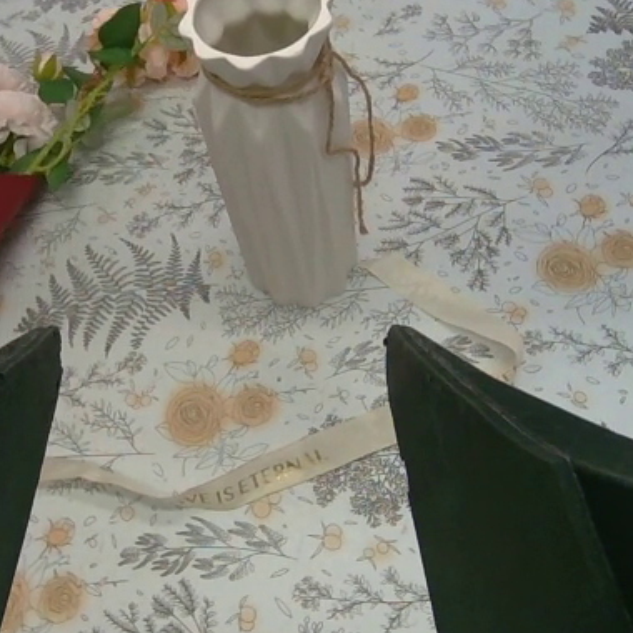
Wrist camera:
Q1. so is the white vase @ (x=257, y=19) more than 300 millimeters from the fingertips in a straight line or what?
A1. no

Q2. Given the white vase @ (x=257, y=19), is the beige ribbon @ (x=350, y=440) down or up from it in the picture?
A2. down

Q3. Give the sideways direction in the photo in which the beige ribbon @ (x=350, y=440) must be moved to align with the gripper.
A3. left

